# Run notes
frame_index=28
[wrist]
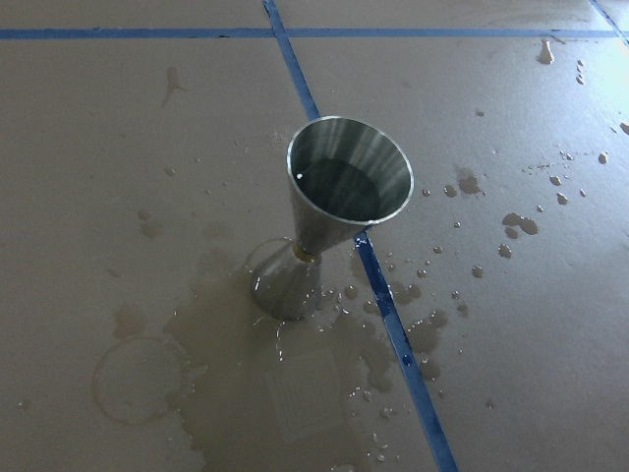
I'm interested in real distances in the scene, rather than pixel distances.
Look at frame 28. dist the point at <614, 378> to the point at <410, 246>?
15.3 centimeters.
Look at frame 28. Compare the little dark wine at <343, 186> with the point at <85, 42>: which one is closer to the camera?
The little dark wine at <343, 186>.
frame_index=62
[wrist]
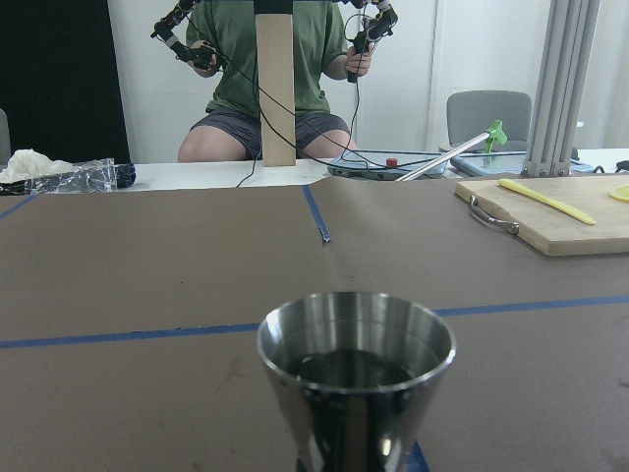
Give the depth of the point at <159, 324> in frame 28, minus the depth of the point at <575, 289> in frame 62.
-15.8 centimeters.
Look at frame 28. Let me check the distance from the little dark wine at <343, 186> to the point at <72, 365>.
15.4 centimeters.
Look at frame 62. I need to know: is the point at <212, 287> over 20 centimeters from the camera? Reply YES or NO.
YES.
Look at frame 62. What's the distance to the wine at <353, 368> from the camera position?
20.9 centimeters.
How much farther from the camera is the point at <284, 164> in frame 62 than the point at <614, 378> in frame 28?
102.5 centimeters.
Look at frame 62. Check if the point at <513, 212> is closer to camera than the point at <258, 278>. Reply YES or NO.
NO.
